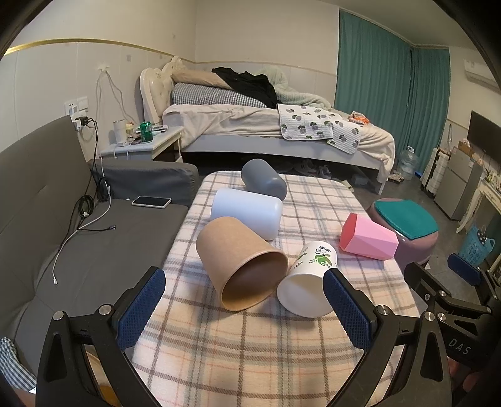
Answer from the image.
Q1. If the tall white cylinder near [260, 212] and the white cup near [300, 291] were towed in a line straight toward the camera, would the white cup near [300, 291] be in front?
A1. Yes

Q2. If the photo were rotated 90 degrees clockwise, which would be further right: the brown paper cup near [253, 276] or the tall white cylinder near [260, 212]?
A2. The tall white cylinder

